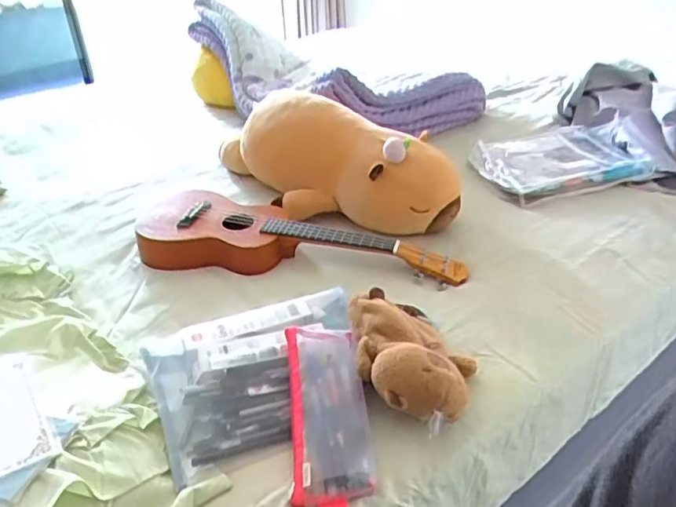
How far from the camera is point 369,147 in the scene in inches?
43.01

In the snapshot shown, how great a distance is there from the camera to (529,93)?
1735 millimetres

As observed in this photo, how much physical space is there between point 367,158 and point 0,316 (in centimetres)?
66.7

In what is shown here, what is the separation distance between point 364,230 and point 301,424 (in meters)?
0.556

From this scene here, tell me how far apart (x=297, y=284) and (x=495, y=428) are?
17.15 inches

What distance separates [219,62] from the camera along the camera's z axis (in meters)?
1.779

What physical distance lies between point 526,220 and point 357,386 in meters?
0.626

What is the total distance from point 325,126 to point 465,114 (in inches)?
22.78

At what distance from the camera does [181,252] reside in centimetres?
105.5

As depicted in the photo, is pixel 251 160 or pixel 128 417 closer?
pixel 128 417

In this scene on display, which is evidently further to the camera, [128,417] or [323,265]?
[323,265]

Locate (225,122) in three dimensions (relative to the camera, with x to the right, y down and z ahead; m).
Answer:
(-0.348, -0.407, 1.768)

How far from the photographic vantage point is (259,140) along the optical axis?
1241 mm

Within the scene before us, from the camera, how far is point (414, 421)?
2.404 ft

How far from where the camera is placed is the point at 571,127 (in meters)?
1.417

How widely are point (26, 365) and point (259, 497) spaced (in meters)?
0.355

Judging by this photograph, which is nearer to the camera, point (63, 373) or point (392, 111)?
point (63, 373)

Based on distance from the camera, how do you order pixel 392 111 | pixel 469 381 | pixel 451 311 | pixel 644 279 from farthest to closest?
pixel 392 111 > pixel 644 279 > pixel 451 311 > pixel 469 381

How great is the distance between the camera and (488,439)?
74.0cm

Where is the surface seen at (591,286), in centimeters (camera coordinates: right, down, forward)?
(43.7, 5.8, 98.4)

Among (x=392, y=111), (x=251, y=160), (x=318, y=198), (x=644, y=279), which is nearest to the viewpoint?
(x=644, y=279)

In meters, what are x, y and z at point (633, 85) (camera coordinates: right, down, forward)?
(0.767, -0.435, 1.482)

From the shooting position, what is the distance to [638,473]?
22.0 centimetres
